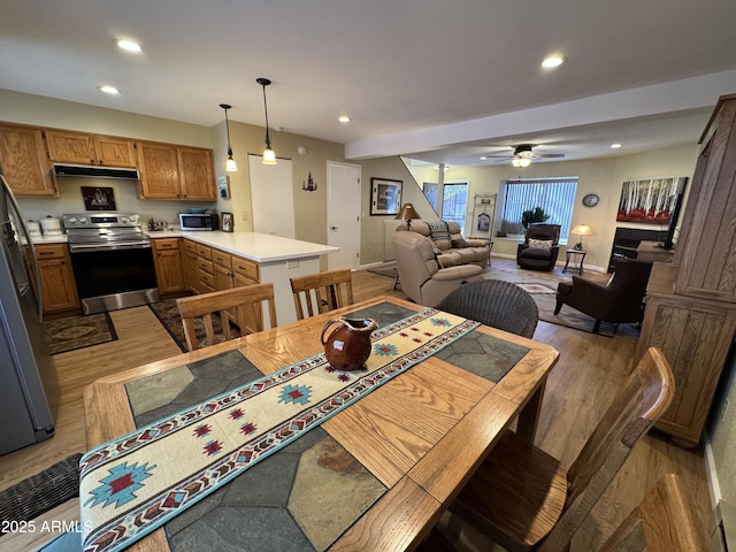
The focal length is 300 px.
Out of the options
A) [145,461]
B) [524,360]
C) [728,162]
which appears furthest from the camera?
[728,162]

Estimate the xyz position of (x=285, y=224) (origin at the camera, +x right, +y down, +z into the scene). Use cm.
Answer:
(-134, -83, 481)

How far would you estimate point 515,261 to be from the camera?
7.33 metres

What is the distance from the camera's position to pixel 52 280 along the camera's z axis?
3262 millimetres

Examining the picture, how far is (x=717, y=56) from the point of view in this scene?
207cm

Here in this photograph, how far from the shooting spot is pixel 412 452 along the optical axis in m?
0.75

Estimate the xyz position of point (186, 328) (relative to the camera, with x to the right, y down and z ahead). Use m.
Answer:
(-0.75, 0.22, 1.23)

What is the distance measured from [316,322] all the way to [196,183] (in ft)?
13.0

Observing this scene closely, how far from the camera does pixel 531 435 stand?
137 centimetres

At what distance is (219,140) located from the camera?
4199 mm

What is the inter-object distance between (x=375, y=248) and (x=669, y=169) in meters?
5.33

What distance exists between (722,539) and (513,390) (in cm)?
103

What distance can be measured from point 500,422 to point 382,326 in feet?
2.35

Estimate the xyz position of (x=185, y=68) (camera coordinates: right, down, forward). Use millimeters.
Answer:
(-1505, -1714, 2445)

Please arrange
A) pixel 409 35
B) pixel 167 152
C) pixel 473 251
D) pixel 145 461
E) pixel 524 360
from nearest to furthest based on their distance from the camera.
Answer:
pixel 145 461, pixel 524 360, pixel 409 35, pixel 167 152, pixel 473 251

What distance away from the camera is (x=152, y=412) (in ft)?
2.81

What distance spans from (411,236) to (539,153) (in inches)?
153

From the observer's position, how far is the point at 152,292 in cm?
387

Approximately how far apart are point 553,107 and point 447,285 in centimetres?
222

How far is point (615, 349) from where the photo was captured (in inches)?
117

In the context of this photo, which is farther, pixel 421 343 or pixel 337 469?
pixel 421 343

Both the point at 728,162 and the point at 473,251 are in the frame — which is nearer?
the point at 728,162

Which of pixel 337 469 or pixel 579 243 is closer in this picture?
pixel 337 469
